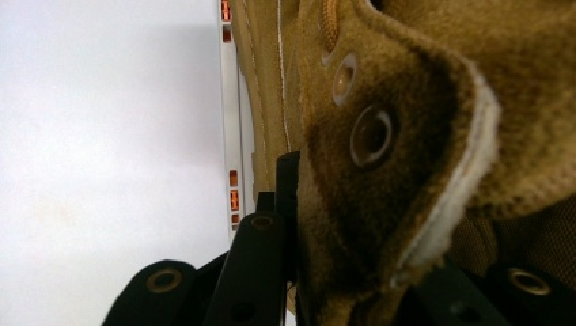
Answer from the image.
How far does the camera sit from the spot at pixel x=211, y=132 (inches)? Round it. Maybe 13 in.
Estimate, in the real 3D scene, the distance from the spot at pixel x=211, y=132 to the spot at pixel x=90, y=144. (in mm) I get 126 mm.
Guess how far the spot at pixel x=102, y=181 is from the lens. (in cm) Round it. Around 32 cm.
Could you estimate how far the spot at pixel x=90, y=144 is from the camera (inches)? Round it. Its depth is about 12 in.
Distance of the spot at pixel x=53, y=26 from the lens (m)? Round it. The spot at pixel x=53, y=26 sits about 0.30 m away.
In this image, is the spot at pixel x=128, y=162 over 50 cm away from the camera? No
